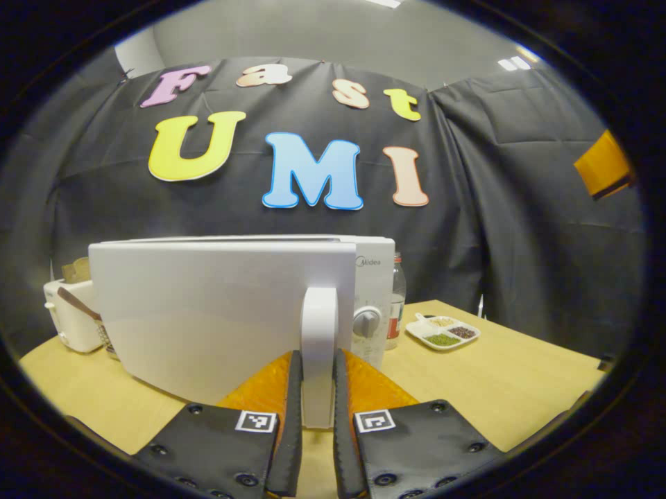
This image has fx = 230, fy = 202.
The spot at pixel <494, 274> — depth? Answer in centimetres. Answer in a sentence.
The spot at pixel <494, 274> sits 82.7 cm from the camera.
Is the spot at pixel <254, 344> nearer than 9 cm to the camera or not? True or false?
False.
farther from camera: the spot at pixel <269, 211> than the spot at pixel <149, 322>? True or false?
True.
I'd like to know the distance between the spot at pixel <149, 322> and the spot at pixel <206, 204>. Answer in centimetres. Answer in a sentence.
As the crow flies, the spot at pixel <149, 322> to the spot at pixel <206, 204> is 55.9 cm.
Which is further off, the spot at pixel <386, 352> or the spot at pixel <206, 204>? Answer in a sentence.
Measured from the camera, the farther of the spot at pixel <386, 352> and the spot at pixel <206, 204> is the spot at pixel <206, 204>.
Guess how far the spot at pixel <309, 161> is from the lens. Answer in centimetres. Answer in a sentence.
The distance between the lens and the spot at pixel <309, 161> is 72.6 cm.
